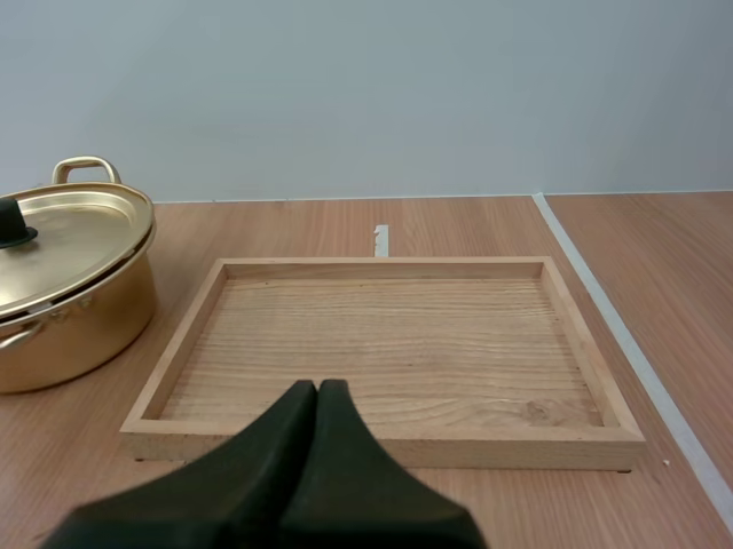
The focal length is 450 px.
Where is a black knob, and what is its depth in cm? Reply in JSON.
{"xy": [14, 231], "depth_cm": 27.4}
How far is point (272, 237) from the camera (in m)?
0.421
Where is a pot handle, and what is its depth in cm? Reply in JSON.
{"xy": [64, 166], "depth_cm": 35.4}
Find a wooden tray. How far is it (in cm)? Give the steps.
Pixel: (470, 359)
Endpoints: (160, 358), (605, 364)
Span in the image = √((605 - 160)² + (364 - 358)²) = 445 px
Physical span ≈ 26.0 cm
Depth = focal length × physical span / span in the image = 450 × 26.0 / 445 = 26.3 cm
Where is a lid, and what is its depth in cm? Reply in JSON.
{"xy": [89, 225], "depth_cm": 30.3}
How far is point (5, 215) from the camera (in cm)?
26.9
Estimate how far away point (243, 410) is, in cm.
25.1
